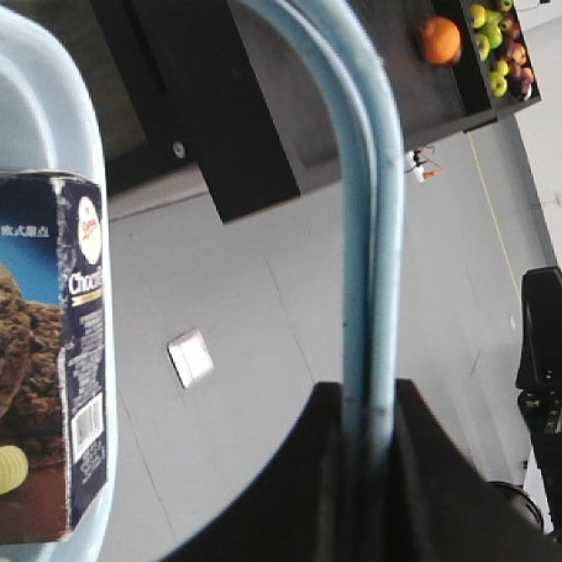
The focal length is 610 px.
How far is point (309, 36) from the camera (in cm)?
9.2
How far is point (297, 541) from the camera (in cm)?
6.6
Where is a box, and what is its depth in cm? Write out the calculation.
Pixel: (43, 222)
Edge pixels: (48, 172), (48, 540)
Size in pixels = 540 - 172 = 368 px
Real size ≈ 12.1 cm
Depth = focal length · real size / size in pixels = 610 · 12.1 / 368 = 20.1 cm
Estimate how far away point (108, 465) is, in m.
0.241
